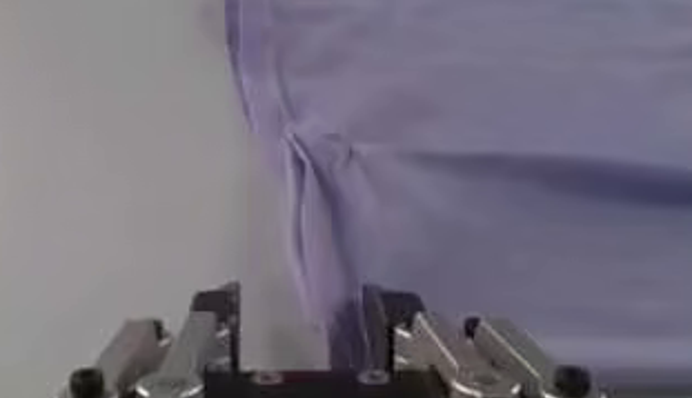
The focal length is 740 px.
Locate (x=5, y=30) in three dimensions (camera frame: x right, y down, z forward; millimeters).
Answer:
(-182, -90, 368)

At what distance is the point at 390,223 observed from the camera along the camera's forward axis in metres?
0.295

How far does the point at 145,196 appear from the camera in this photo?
0.299 metres

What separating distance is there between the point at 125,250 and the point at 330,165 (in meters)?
0.090

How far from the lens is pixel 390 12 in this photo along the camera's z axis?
41.4cm

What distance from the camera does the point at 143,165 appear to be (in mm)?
311

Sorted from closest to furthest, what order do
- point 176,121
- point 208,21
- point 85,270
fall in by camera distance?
point 85,270
point 176,121
point 208,21

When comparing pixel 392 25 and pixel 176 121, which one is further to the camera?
pixel 392 25

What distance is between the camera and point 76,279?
265mm

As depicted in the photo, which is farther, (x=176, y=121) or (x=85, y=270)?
(x=176, y=121)

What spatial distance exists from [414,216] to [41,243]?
14.7 cm

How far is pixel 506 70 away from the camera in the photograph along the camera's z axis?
0.386m

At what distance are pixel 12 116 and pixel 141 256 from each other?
106 mm

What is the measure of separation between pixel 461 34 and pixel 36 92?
22.7 cm

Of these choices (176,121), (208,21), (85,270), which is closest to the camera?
(85,270)

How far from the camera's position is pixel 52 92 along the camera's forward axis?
1.103ft

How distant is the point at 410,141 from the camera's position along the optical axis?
33.1 centimetres

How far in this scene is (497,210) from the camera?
31.0cm

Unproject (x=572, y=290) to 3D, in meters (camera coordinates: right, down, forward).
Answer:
(0.083, 0.033, 0.290)

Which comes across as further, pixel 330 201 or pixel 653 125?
pixel 653 125

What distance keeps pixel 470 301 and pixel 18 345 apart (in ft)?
0.535

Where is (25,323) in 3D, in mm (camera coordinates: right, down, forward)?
(-112, 44, 249)

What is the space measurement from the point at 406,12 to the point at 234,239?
0.635 ft
